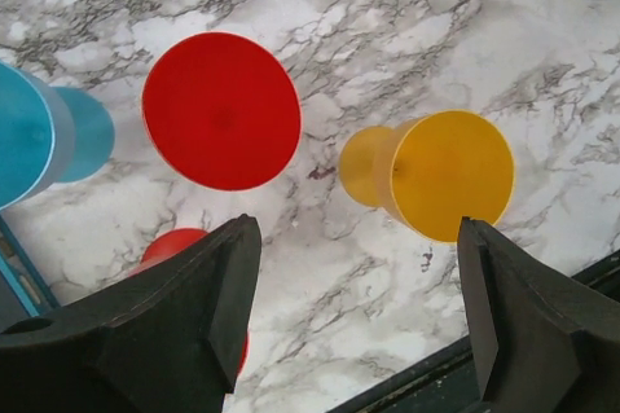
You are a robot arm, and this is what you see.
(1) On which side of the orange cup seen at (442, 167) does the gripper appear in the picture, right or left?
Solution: left
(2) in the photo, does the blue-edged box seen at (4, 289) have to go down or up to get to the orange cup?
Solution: up
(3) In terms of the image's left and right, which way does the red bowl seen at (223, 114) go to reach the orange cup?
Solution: right
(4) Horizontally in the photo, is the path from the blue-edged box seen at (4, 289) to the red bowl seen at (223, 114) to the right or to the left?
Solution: right
